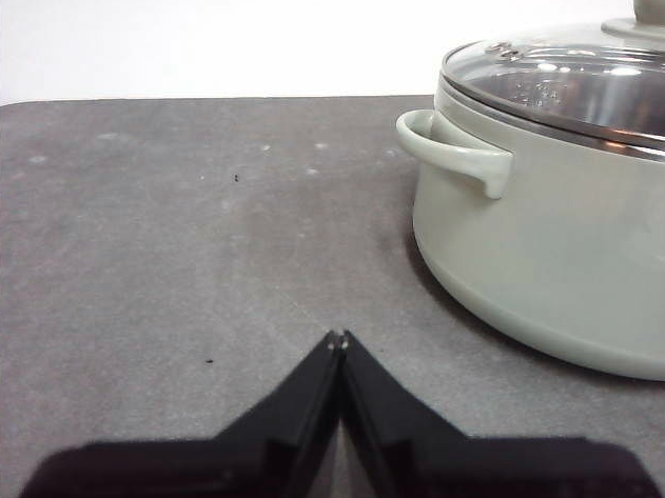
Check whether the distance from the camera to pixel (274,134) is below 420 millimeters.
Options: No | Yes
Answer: No
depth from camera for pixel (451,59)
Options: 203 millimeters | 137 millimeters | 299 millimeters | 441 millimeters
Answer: 299 millimeters
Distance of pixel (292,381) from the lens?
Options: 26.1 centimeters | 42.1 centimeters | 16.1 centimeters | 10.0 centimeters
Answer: 10.0 centimeters
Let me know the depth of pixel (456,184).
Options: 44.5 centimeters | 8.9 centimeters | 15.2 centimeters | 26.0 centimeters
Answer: 26.0 centimeters
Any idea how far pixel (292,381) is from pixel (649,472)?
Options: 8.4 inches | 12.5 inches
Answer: 8.4 inches
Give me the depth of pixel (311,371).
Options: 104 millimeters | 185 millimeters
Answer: 104 millimeters
